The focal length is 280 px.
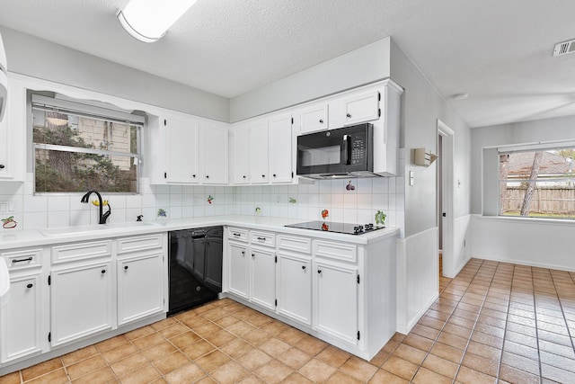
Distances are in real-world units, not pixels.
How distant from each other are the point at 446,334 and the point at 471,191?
145 inches

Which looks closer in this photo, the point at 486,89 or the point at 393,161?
the point at 393,161

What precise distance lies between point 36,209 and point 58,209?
155mm

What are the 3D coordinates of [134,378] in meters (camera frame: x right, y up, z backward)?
(-1.04, -1.26, -1.88)

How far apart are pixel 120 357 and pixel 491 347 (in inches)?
116

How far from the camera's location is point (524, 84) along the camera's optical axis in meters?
3.15

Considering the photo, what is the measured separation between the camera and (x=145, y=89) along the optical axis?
9.70 feet

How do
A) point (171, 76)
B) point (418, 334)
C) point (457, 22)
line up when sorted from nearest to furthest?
point (457, 22)
point (418, 334)
point (171, 76)

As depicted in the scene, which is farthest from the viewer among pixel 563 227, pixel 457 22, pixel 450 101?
pixel 563 227

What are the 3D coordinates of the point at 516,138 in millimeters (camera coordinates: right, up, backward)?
(3972, 936, -4809)

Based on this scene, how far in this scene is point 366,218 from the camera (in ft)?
9.00

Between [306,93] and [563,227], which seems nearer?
[306,93]

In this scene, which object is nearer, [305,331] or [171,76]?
[305,331]

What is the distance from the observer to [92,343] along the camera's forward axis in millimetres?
2293

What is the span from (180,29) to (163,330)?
8.48 ft

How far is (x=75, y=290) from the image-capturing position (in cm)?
218

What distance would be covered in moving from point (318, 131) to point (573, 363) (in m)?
2.70

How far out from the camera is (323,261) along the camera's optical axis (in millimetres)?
2303

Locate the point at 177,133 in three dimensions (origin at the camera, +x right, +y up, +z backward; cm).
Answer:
(-127, 68, -321)

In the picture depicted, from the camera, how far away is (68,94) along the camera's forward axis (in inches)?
96.5

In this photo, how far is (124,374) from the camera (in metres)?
1.92

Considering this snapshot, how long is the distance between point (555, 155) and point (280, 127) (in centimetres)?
485

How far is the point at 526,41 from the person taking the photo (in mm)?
2311
